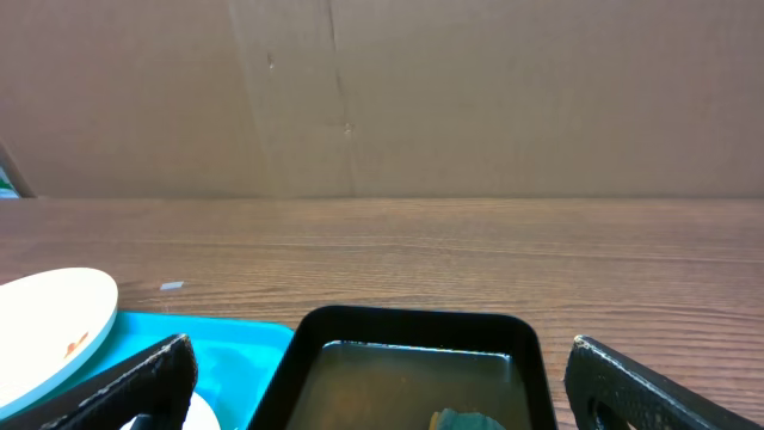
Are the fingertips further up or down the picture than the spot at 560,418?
In the picture, the fingertips appear further up.
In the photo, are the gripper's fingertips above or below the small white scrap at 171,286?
In the photo, the gripper's fingertips are below the small white scrap at 171,286.
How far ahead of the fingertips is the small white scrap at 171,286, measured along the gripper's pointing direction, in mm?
The small white scrap at 171,286 is 310 mm ahead.
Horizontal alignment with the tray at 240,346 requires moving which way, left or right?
Left.
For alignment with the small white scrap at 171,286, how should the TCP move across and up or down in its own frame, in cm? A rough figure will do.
Move the gripper 25 cm to the left and 20 cm down.
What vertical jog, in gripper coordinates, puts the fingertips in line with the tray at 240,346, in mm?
The up/down move of the end effector in its own frame that lines it up with the tray at 240,346 is 189 mm down.
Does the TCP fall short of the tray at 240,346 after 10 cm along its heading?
yes
